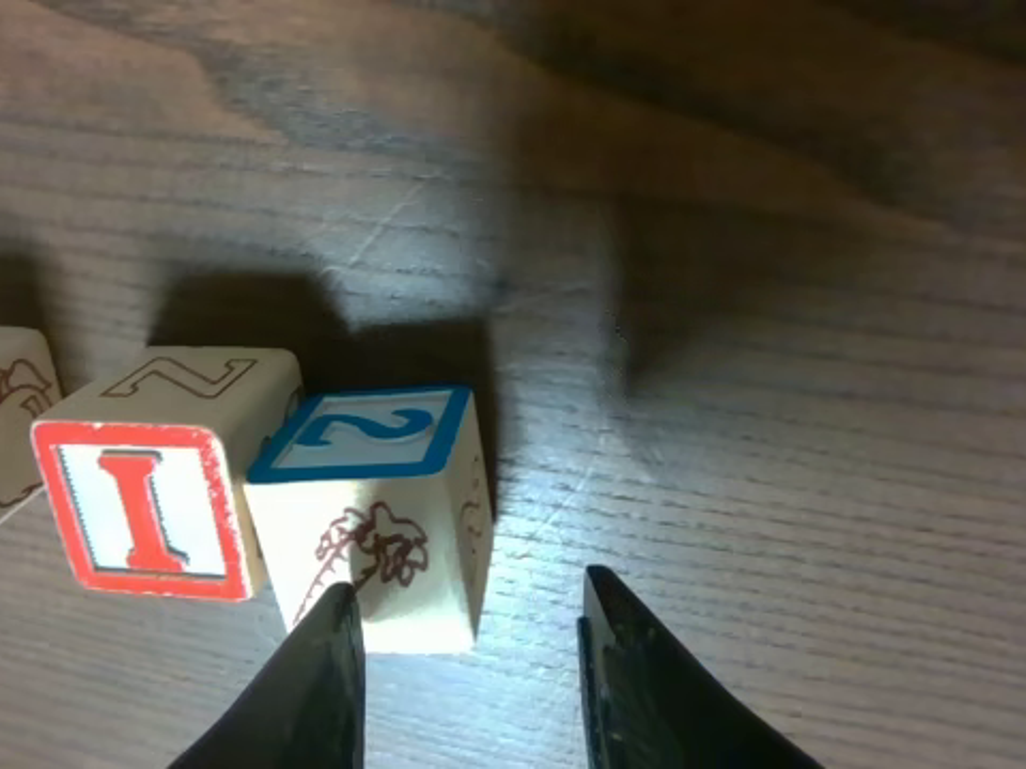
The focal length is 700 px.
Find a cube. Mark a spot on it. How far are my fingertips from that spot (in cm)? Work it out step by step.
Where the fingertips would meet: pixel (451, 635), depth ~ 9.5 cm
Cube: pixel (148, 445), depth ~ 9.5 cm
Ahead = object depth - fingertip depth = 9.5 - 9.5 = 0.0 cm
Right of the fingertips ~ -4.2 cm
Down from the fingertips ~ -2.6 cm
Distance = sqrt(ahead**2 + right**2 + down**2) = sqrt(0.0**2 + (-4.2)**2 + (-2.6)**2) = 4.9 cm
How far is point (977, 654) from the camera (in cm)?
12.1
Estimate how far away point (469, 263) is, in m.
0.108
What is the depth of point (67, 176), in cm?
11.3
